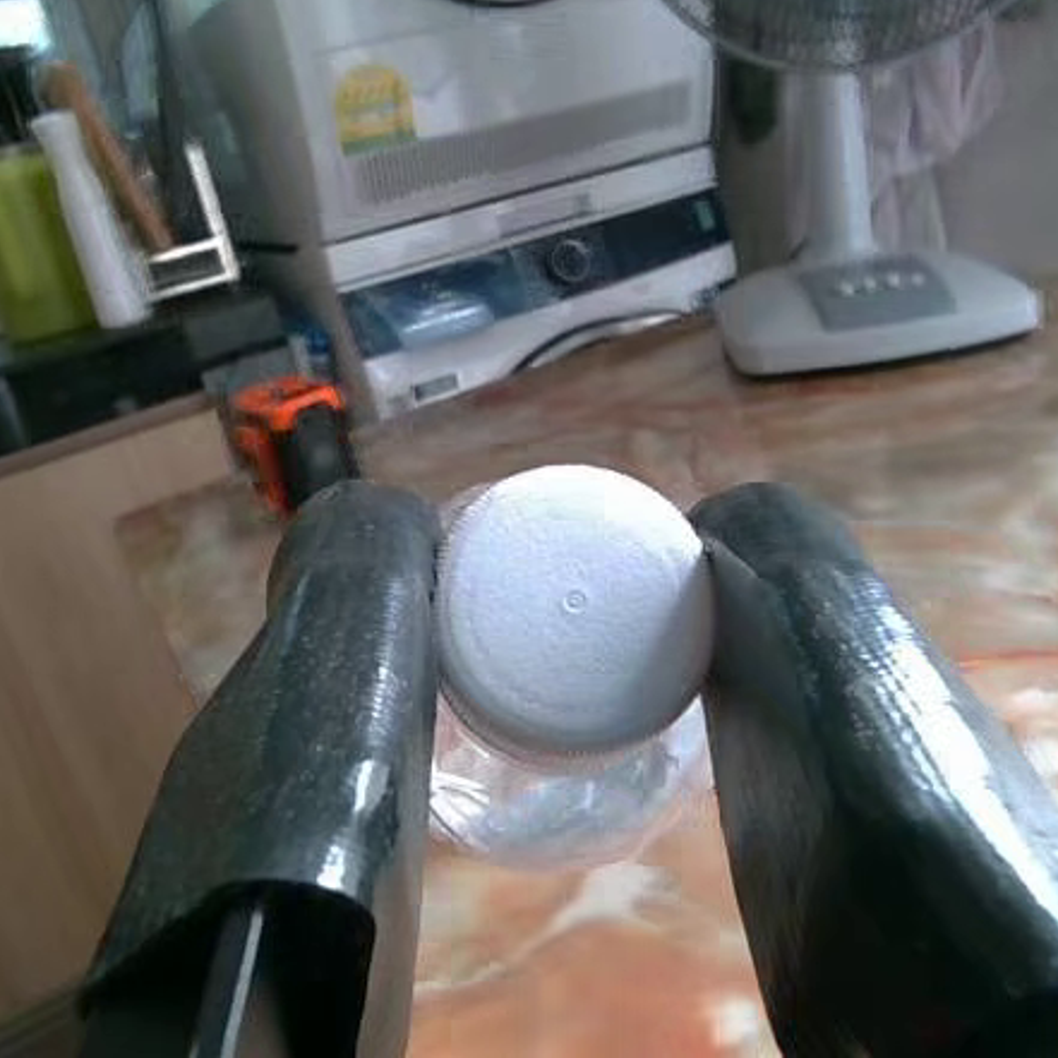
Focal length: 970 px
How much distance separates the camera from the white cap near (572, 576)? 0.091 meters
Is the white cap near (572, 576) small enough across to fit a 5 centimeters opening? yes
